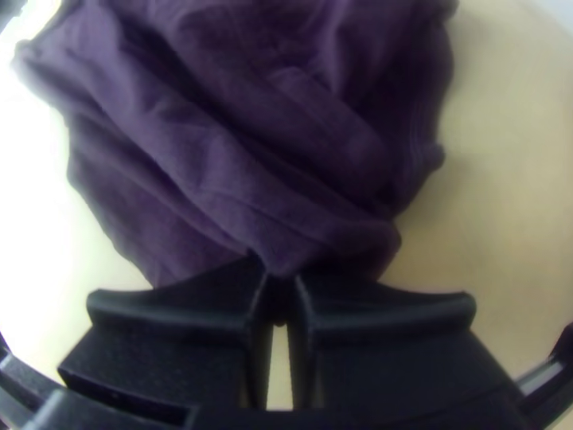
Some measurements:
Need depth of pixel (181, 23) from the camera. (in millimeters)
124 mm
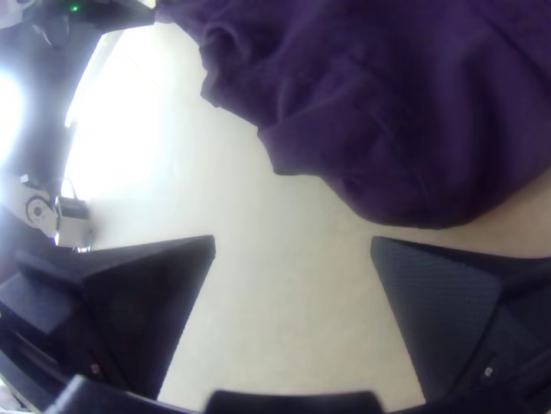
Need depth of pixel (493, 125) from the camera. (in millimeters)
84 mm
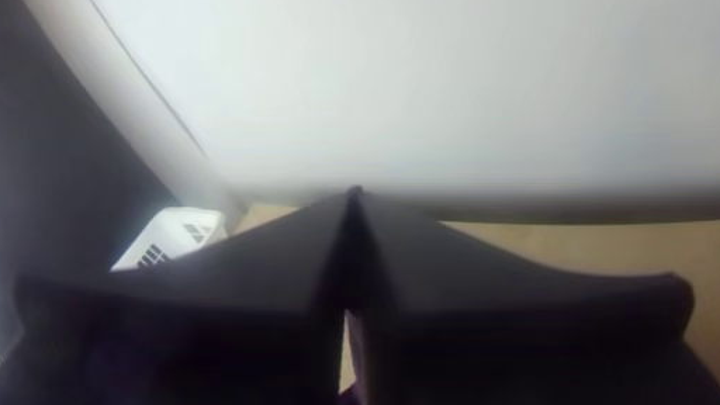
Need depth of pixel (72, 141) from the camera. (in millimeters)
1577 mm
